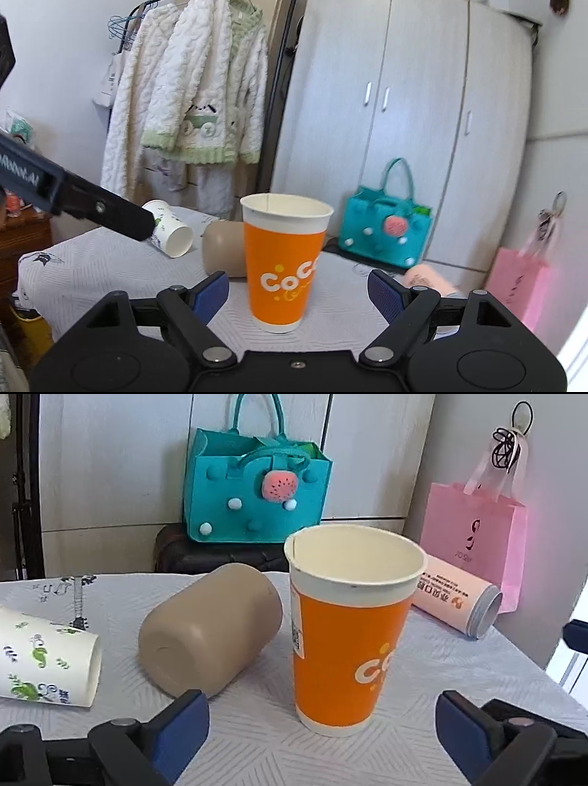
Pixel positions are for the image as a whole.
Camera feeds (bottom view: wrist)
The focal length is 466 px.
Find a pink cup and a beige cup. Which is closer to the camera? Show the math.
Pink cup: at (459, 600), depth ≈ 47.1 cm
Beige cup: at (209, 629), depth ≈ 30.7 cm
Compare the depths: 30.7 < 47.1
Closer: beige cup
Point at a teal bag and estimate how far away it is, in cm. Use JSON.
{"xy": [256, 492], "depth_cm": 90.8}
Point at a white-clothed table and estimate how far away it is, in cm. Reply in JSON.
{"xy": [250, 766], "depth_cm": 28.3}
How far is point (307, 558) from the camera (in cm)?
28.0
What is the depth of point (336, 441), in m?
1.166
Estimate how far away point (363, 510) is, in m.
1.320
